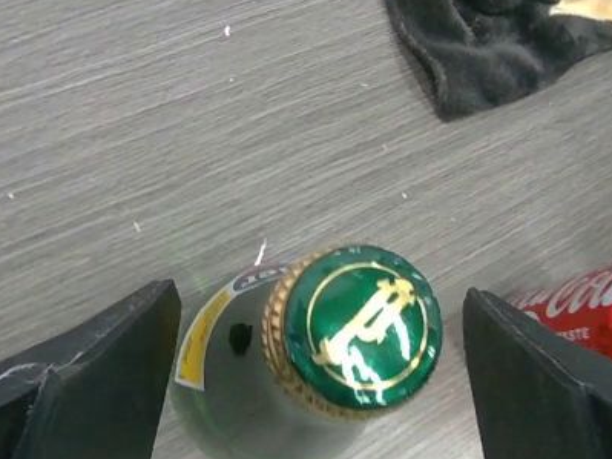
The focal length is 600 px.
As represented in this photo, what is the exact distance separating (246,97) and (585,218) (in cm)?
19.1

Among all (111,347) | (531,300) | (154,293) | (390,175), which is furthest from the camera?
(390,175)

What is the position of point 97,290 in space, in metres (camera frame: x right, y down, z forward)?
(-0.090, 0.027, 0.263)

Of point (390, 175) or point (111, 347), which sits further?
point (390, 175)

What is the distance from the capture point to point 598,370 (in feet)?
0.30

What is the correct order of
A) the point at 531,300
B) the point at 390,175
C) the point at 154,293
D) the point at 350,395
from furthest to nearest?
the point at 390,175
the point at 531,300
the point at 154,293
the point at 350,395

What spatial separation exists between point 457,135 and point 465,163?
16 millimetres

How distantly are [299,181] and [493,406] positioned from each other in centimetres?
18.6

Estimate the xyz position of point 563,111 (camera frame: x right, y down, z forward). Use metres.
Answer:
(0.146, -0.067, 0.334)

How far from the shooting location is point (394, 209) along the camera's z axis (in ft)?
0.98

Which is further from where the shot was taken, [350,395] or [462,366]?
[462,366]

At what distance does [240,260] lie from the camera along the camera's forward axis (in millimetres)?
278

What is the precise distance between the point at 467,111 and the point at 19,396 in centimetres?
27.8

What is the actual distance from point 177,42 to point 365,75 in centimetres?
9.8

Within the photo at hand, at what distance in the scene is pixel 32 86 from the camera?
11.13 inches

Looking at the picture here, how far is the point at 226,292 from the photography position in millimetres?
159

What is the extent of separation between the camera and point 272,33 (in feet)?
1.03

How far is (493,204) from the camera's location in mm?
309

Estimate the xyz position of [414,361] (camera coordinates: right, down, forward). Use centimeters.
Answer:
(1.6, 1.9, 8.7)

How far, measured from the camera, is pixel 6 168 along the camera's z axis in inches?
10.65

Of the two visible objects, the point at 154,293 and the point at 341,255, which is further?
the point at 154,293

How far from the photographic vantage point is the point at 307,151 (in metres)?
0.30

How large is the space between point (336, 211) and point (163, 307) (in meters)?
0.16
